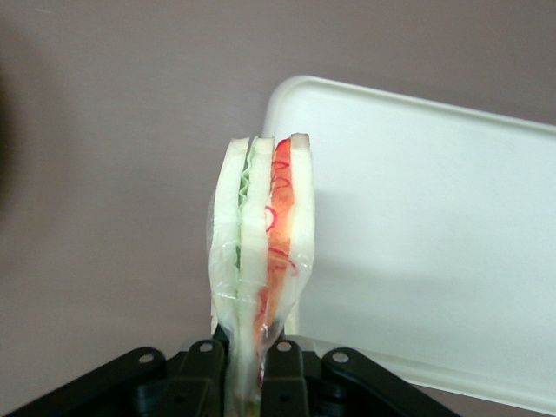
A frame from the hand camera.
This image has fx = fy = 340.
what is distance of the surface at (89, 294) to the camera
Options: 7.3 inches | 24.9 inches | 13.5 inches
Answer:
13.5 inches
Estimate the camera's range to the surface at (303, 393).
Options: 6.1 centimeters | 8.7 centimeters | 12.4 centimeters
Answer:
8.7 centimeters
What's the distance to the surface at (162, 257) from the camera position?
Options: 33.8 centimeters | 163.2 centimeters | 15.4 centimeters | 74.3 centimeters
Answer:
33.8 centimeters
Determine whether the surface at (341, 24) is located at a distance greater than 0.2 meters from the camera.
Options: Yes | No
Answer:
Yes
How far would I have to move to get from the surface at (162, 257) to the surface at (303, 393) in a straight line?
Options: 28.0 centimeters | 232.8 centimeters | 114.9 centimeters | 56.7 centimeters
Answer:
28.0 centimeters
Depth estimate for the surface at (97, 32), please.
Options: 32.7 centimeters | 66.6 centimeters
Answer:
32.7 centimeters
